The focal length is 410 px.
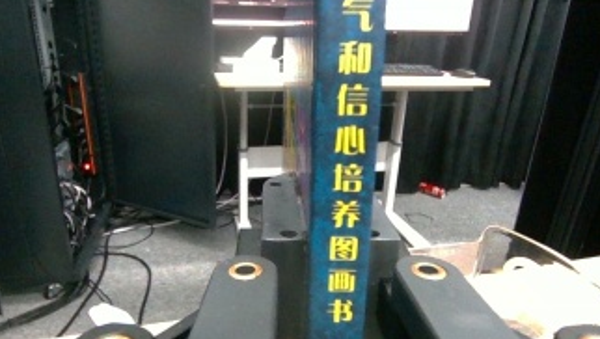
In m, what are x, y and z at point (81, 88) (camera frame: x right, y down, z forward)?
(-0.898, -0.333, 1.609)

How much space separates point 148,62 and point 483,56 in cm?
174.2

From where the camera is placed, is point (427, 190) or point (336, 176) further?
point (427, 190)

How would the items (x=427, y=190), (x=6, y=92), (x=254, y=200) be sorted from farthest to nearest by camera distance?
(x=427, y=190), (x=254, y=200), (x=6, y=92)

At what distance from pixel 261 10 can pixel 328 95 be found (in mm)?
1693

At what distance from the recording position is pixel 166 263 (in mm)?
1601

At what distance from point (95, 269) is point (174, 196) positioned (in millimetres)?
420

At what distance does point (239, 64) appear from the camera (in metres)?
1.393

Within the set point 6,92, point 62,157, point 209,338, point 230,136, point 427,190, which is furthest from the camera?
point 427,190

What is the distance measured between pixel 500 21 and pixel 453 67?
33.7 cm

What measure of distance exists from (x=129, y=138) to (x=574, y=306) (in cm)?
171.1

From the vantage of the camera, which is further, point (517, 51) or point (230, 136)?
point (517, 51)

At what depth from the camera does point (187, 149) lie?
1583mm

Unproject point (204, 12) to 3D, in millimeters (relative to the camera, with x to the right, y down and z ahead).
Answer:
(-330, -538, 1382)

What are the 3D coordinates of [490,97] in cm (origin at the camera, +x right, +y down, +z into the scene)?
(108.7, -40.9, 240.2)

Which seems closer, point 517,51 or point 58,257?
point 58,257

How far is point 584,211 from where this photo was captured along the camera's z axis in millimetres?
1396

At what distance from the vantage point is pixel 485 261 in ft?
1.165

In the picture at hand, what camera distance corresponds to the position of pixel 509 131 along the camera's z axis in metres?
2.494

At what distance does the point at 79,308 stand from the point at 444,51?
2069mm

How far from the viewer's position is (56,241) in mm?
1270

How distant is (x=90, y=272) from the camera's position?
1.505m

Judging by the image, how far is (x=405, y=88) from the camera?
1473mm
